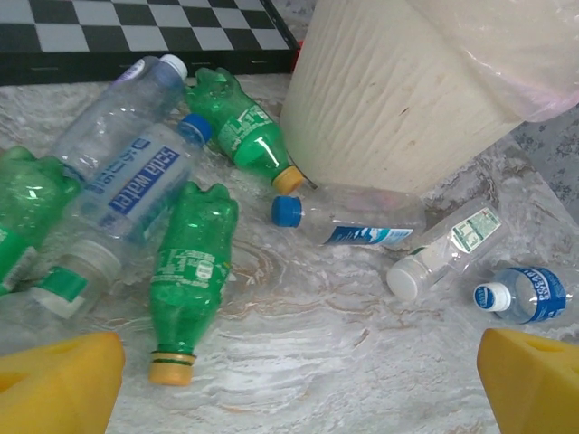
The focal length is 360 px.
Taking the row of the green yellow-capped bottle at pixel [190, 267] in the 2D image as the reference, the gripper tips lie below it.
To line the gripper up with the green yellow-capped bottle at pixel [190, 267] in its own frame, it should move 79 millimetres to the left and 74 millimetres down.
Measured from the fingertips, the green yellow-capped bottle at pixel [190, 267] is 186 millimetres away.
